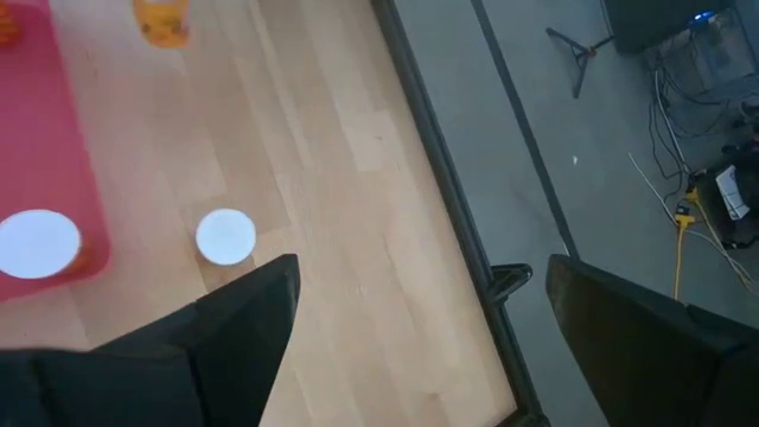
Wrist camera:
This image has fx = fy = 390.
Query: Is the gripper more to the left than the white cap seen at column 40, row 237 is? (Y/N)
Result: N
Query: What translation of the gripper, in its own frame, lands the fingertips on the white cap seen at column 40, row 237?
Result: left by 9.2 in, down by 1.9 in, forward by 5.2 in
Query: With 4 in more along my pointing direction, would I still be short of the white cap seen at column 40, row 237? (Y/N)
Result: Y
